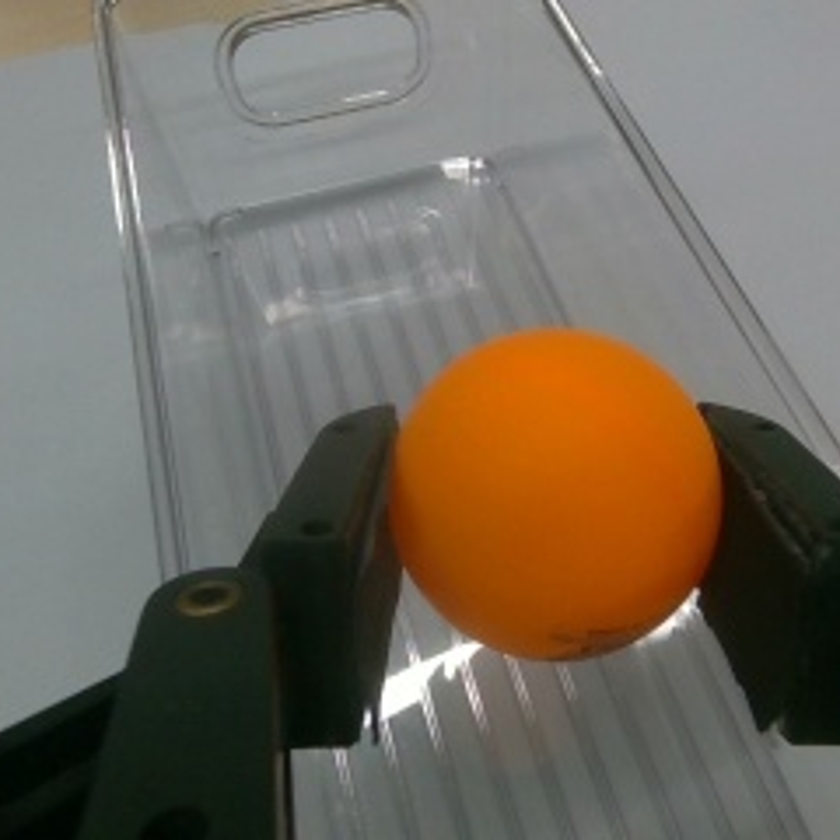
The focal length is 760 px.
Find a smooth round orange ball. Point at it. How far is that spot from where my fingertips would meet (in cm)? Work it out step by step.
Where the fingertips would meet: at (537, 470), depth ≈ 11.4 cm
Smooth round orange ball: at (558, 463), depth ≈ 6.9 cm
Forward = object depth − fingertip depth = 6.9 − 11.4 = -4.5 cm
Right of the fingertips ≈ -0.2 cm
Down from the fingertips ≈ -0.4 cm
Total distance = √(forward² + right² + down²) = √((-4.5)² + (-0.2)² + (-0.4)²) = 4.5 cm
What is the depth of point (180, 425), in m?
0.201
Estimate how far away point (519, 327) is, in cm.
21.5
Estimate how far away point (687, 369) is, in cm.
20.8
